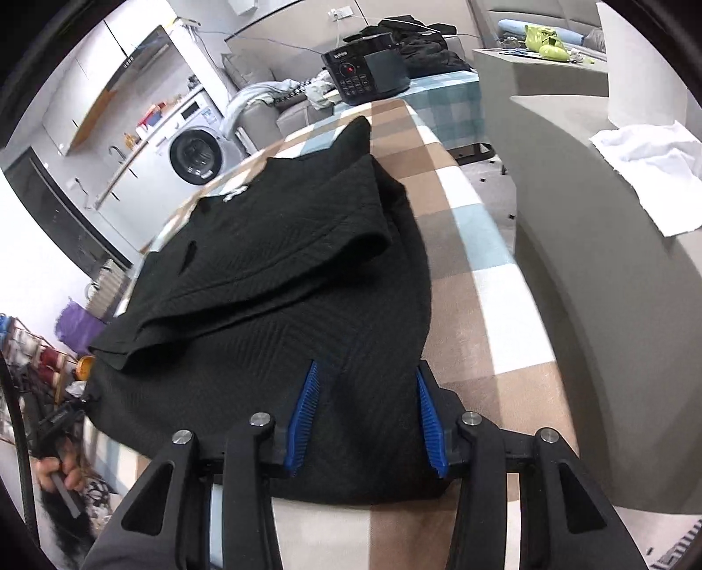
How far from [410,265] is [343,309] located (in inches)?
1.94

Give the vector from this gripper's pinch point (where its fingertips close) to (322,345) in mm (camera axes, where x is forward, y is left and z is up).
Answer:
(20, 24, 12)

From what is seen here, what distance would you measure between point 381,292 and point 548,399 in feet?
0.358

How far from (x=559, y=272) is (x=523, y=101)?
17.3cm

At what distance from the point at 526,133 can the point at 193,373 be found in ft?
1.186

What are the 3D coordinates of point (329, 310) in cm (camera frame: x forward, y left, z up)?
(16.1, 2.0, -0.5)

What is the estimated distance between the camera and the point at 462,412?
8.1 cm

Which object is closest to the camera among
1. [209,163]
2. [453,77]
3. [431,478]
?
[431,478]

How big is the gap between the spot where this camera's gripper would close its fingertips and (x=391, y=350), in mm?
19

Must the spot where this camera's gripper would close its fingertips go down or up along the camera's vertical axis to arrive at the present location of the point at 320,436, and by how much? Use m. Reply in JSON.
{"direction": "down", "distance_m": 0.029}

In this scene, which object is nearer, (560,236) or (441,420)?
(441,420)

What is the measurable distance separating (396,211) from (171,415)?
0.784 ft

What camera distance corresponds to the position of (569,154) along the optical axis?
0.432 feet

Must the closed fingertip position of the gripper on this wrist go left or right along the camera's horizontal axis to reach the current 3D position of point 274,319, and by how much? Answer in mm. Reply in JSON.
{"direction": "left", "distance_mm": 59}

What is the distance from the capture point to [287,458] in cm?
6.5

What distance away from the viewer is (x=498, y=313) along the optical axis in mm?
134

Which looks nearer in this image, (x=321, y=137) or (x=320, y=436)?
(x=320, y=436)

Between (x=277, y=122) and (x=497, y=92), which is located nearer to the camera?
(x=497, y=92)

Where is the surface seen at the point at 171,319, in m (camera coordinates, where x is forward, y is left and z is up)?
(0.192, 0.165, -0.015)

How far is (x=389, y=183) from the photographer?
0.631 ft

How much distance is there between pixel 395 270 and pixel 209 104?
2.268 m

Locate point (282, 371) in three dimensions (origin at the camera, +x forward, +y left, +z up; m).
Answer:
(0.152, 0.048, -0.041)

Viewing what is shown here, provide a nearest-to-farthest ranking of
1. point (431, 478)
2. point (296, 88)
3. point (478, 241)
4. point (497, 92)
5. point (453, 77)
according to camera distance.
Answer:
point (431, 478) < point (478, 241) < point (497, 92) < point (453, 77) < point (296, 88)

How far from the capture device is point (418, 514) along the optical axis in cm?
9.2

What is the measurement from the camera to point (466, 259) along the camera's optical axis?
0.162 metres

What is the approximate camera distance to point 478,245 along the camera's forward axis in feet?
0.537

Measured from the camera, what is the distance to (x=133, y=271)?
235.7 cm
